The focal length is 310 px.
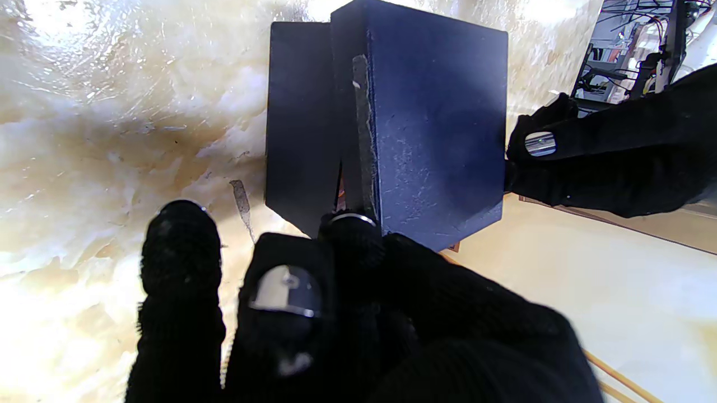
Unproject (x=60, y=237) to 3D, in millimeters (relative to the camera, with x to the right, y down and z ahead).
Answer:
(-149, 20, 159)

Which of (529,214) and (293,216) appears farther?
(529,214)

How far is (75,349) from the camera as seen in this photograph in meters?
0.187

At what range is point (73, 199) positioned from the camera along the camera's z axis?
15.6cm

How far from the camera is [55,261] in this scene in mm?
161

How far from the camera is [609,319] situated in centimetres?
41.0

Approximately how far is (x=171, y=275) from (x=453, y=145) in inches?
5.78

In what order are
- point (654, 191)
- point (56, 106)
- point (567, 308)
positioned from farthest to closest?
1. point (567, 308)
2. point (654, 191)
3. point (56, 106)

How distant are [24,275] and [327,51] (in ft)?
0.642

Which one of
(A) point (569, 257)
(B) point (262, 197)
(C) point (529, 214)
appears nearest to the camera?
(B) point (262, 197)

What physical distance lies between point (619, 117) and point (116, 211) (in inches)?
11.04

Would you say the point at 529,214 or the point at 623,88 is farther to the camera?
the point at 623,88

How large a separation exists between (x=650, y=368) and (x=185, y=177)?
0.537m

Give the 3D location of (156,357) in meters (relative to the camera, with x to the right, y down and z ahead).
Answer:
(-0.049, 0.041, 0.079)

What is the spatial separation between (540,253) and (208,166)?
1.773 feet

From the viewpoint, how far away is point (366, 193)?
135 mm

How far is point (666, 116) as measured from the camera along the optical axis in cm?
15.1

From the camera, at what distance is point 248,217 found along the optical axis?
0.238 metres

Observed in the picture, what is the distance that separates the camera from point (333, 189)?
18.1 centimetres

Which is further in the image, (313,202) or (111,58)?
(313,202)

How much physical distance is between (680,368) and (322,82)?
513 mm

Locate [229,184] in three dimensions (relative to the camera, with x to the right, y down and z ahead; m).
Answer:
(-0.081, -0.011, 0.215)

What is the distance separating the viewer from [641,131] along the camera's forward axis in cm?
15.7
